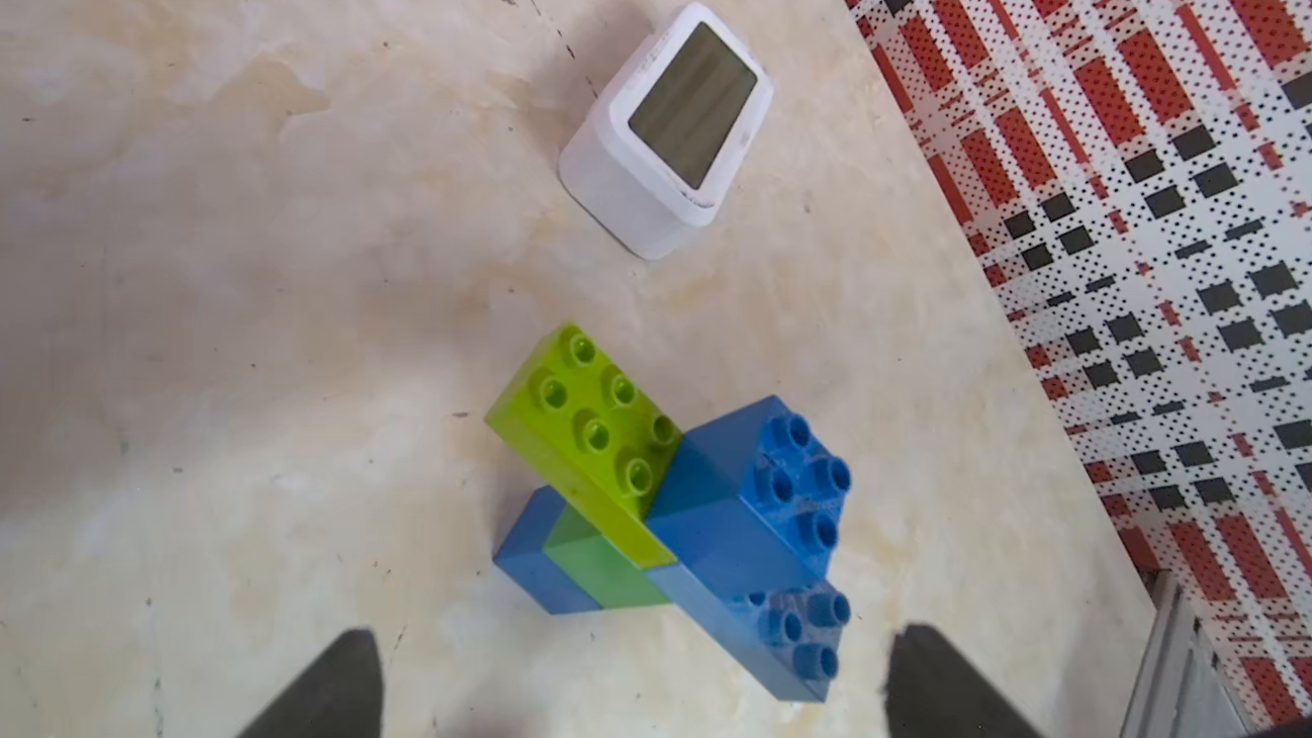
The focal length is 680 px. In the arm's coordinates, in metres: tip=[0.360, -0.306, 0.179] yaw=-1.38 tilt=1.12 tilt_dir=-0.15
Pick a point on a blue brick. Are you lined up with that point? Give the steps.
Blue brick: pixel (755, 486)
Going straight down, the gripper lands at: (329, 698)
Error right in the image: about 0.056 m
Error up in the image: about 0.038 m
Image right, in the arm's axes = (cos(yaw), sin(yaw)) = (cos(-1.38), sin(-1.38)) = (0.190, -0.982)
Image up, in the arm's axes = (-sin(yaw), cos(yaw)) = (0.982, 0.190)
Move = error right * image right + error up * image up = 0.056 * (0.190, -0.982) + 0.038 * (0.982, 0.190) = (0.048, -0.048) m
Goal = tip + move = (0.360, -0.306) + (0.048, -0.048) = (0.408, -0.354) m
Distance to move = sqrt(0.048^2 + (-0.048)^2) = 0.068 m
Lined up (within 0.02 m)? 0.068 >= 0.02, so no
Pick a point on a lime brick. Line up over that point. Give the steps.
Lime brick: pixel (573, 416)
Going straight down, the gripper lands at: (329, 698)
Error right in the image: about 0.027 m
Error up in the image: about 0.060 m
Image right, in the arm's axes = (cos(yaw), sin(yaw)) = (cos(-1.38), sin(-1.38)) = (0.190, -0.982)
Image up, in the arm's axes = (-sin(yaw), cos(yaw)) = (0.982, 0.190)
Move = error right * image right + error up * image up = 0.027 * (0.190, -0.982) + 0.060 * (0.982, 0.190) = (0.064, -0.015) m
Goal = tip + move = (0.360, -0.306) + (0.064, -0.015) = (0.424, -0.321) m
Distance to move = sqrt(0.064^2 + (-0.015)^2) = 0.066 m
Lined up before moving (within 0.02 m)? 0.066 >= 0.02, so no
